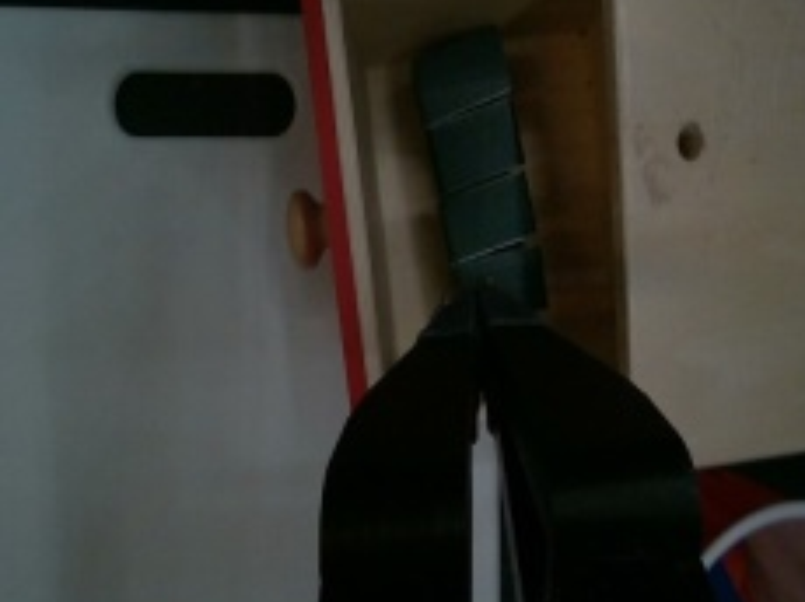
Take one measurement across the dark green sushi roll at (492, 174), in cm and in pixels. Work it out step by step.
Physical span ~ 3.6 cm
Opposite edges: (437, 186), (523, 169)
Apparent span = sqrt((523 - 437)**2 + (186 - 169)**2) = 88 px
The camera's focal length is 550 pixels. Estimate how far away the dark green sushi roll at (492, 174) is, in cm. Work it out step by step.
Depth = focal length * physical span / apparent span = 550 * 3.6 / 88 = 22.5 cm
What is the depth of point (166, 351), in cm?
25.1
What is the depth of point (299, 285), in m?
0.259
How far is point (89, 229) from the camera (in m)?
0.247
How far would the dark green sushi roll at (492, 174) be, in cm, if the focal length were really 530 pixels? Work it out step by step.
Depth = focal length * physical span / apparent span = 530 * 3.6 / 88 = 21.7 cm
